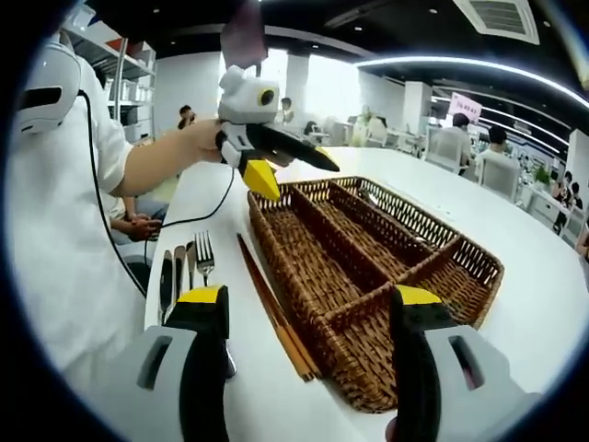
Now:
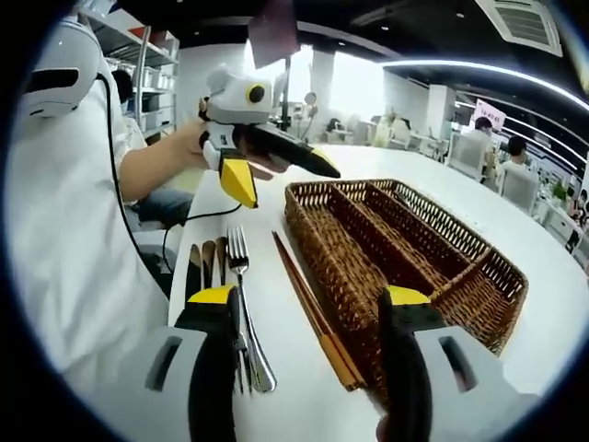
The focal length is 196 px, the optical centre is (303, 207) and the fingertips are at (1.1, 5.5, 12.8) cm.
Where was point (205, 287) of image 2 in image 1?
[177, 289]
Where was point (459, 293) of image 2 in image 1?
[426, 283]
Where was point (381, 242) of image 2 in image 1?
[337, 237]
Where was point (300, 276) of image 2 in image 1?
[260, 273]
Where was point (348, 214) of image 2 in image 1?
[308, 212]
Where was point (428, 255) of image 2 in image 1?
[391, 247]
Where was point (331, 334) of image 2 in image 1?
[287, 326]
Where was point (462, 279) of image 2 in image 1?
[423, 268]
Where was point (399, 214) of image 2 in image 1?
[361, 209]
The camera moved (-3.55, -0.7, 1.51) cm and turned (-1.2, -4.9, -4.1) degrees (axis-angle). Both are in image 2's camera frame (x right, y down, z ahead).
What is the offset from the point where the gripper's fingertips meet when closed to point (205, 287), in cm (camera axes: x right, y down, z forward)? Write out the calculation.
In image 1: (177, 289)
Lens distortion: too large to triangulate
Estimated depth ~ 18.8 cm
Right of the camera ~ -11.1 cm
Down from the camera ~ 9.1 cm
Offset = (right, down, depth) - fingertips = (-11.1, 9.1, 18.8) - (1.1, 5.5, 12.8) = (-12.2, 3.6, 6.0) cm
Between the fingers? no
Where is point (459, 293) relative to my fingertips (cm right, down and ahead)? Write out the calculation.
In image 1: (426, 283)
Lens distortion: too large to triangulate
Estimated depth ~ 17.7 cm
Right of the camera ~ 20.5 cm
Down from the camera ~ 11.3 cm
Offset = (right, down, depth) - fingertips = (20.5, 11.3, 17.7) - (1.1, 5.5, 12.8) = (19.4, 5.8, 4.9) cm
Between the fingers? no
